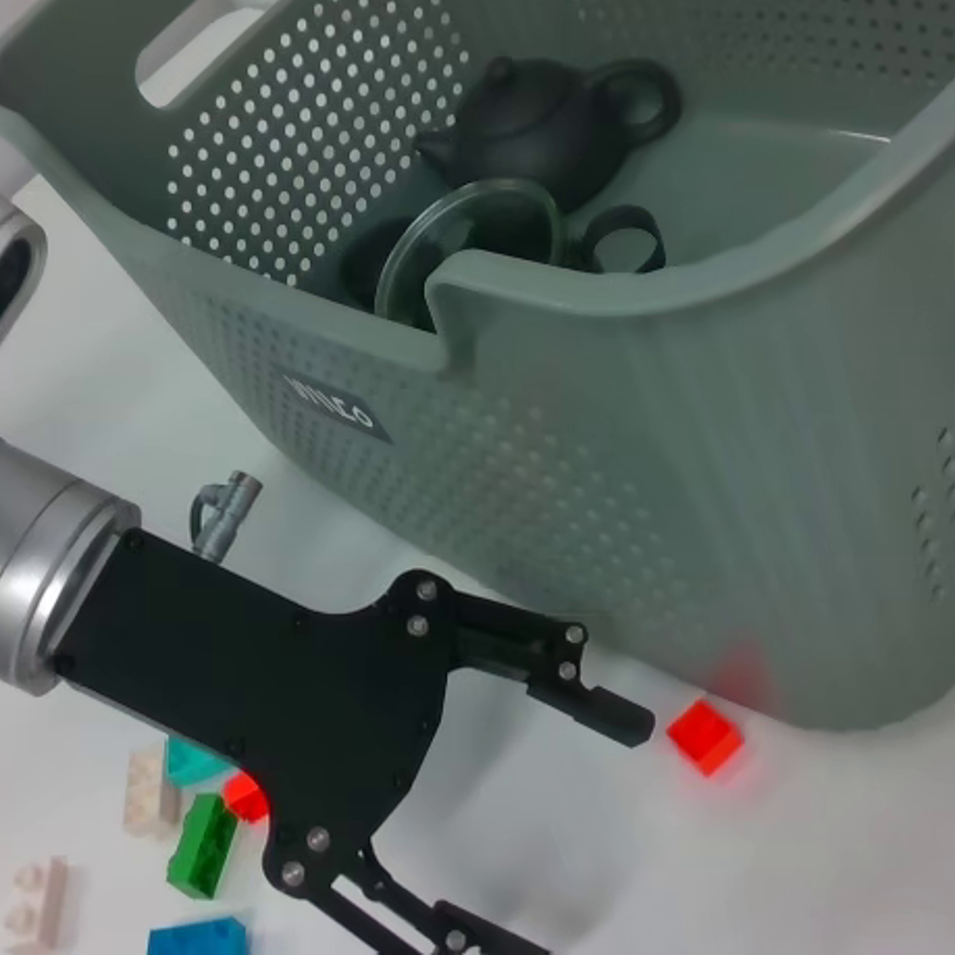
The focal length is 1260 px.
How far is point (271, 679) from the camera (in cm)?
29.8
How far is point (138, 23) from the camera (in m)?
0.50
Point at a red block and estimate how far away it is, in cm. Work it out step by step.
Pixel: (706, 737)
Edge pixels: (683, 715), (727, 759)
Size in pixels = √((727 − 683)² + (759 − 715)²) = 62 px
Physical size ≈ 1.7 cm
Distance = focal length × physical size / size in pixels = 1260 × 1.7 / 62 = 34.5 cm
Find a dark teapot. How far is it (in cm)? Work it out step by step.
Pixel: (539, 121)
Edge pixels: (421, 133), (660, 137)
Size in pixels = √((660 − 421)² + (137 − 133)²) = 239 px
Physical size ≈ 11.0 cm
Distance = focal length × physical size / size in pixels = 1260 × 11.0 / 239 = 58.0 cm
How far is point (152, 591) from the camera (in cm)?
30.1
